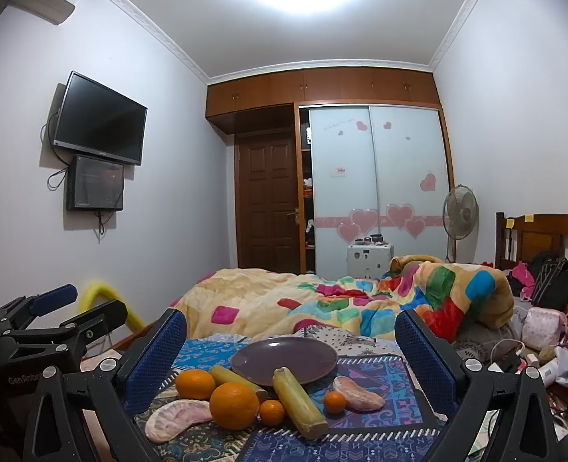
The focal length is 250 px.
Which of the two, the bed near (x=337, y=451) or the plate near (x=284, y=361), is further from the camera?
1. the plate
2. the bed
1
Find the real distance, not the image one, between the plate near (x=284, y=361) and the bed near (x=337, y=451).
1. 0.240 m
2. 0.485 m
1
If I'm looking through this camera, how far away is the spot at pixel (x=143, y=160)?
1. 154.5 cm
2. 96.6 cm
1
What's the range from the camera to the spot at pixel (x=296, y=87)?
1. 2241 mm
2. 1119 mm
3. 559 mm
1
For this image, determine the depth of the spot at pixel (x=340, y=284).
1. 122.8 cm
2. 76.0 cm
1
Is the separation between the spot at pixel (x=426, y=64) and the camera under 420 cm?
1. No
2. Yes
2
